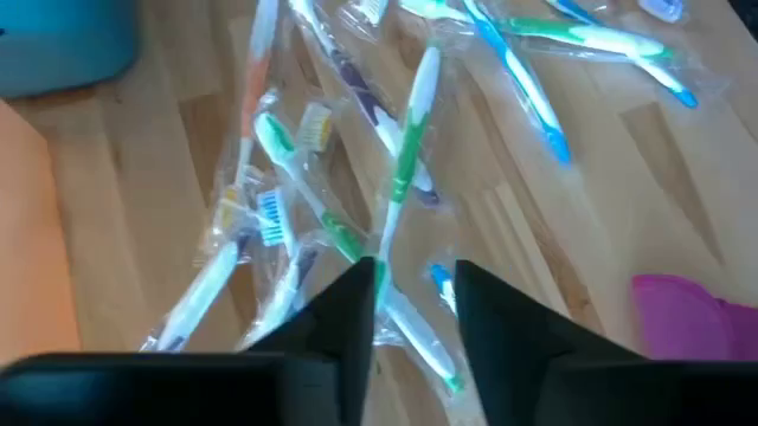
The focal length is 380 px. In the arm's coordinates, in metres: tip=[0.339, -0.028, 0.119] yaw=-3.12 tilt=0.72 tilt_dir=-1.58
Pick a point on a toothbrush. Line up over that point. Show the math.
Toothbrush: at (525, 78)
Going straight down, the gripper lands at: (396, 320)
Gap right in the image ≈ 0.085 m
Gap up in the image ≈ 0.149 m
Image right, in the arm's axes = (cos(yaw), sin(yaw)) = (cos(-3.12), sin(-3.12)) = (-1.000, -0.022)
Image up, in the arm's axes = (-sin(yaw), cos(yaw)) = (0.022, -1.000)
Move = gap right × image right + gap up × image up = 0.085 × (-1.000, -0.022) + 0.149 × (0.022, -1.000) = (-0.082, -0.151) m
Goal = tip + move = (0.339, -0.028) + (-0.082, -0.151) = (0.257, -0.179) m
Distance to move = √((-0.082)² + (-0.151)²) = 0.172 m
Lined up before the move (within 0.02 m)? 0.172 ≥ 0.02, so no
